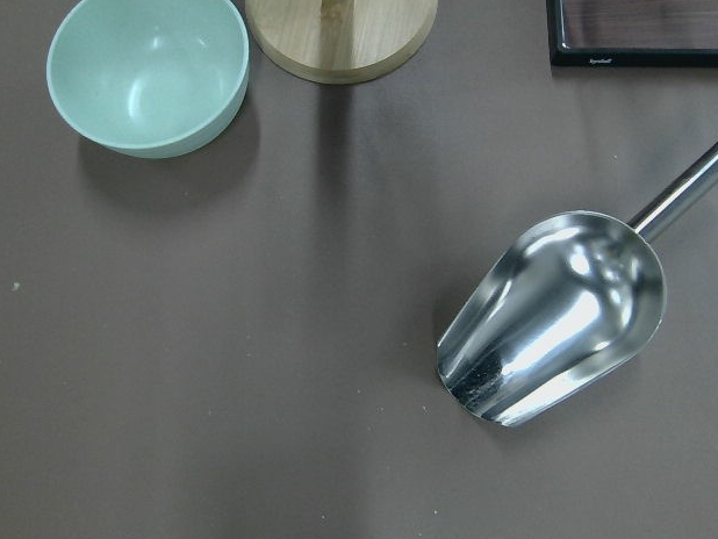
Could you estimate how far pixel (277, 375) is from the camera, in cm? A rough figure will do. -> 36
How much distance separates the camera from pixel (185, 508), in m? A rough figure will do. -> 0.34
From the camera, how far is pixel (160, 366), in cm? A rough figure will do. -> 36
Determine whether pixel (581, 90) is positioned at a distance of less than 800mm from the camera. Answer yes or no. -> yes
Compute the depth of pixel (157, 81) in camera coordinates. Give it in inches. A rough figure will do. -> 16
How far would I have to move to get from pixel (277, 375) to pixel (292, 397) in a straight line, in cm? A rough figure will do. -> 2
